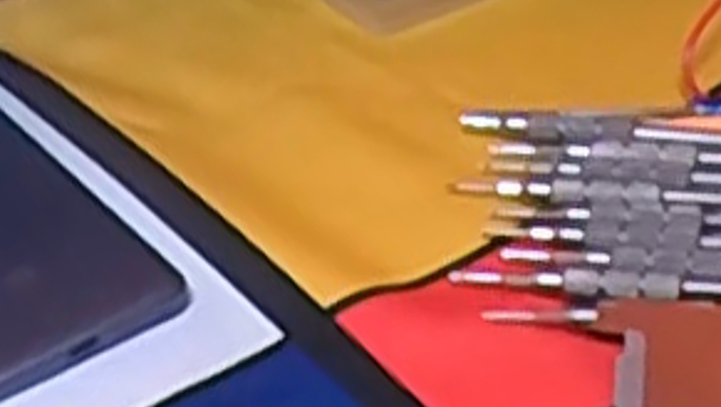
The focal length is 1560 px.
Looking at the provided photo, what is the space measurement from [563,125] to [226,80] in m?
0.11

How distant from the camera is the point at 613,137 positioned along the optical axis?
1.603 ft

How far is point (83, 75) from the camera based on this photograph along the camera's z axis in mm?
519

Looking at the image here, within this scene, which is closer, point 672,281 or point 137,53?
point 672,281

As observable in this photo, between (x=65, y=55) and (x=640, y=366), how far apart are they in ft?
0.75

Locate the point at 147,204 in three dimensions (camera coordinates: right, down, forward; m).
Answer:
(-0.062, 0.000, 0.464)

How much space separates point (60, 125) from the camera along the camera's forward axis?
49.1cm

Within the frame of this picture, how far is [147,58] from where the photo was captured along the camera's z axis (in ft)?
1.75

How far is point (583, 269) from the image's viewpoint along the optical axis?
1.441 feet

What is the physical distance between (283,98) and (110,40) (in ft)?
0.23

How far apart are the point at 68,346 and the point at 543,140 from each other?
16.6cm

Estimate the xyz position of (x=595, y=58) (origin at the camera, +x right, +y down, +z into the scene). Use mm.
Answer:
(83, -51, 548)

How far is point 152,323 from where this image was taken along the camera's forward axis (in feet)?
1.39

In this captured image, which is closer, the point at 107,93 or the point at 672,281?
the point at 672,281

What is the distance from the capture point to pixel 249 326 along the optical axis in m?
0.43

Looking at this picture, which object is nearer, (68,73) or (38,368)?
(38,368)

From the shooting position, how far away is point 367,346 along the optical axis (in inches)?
16.59

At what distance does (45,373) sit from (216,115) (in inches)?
4.78

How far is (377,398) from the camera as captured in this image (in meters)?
0.41

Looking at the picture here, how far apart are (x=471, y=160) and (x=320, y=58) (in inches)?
2.97

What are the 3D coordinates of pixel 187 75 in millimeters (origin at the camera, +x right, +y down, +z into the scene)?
(-57, -42, 523)
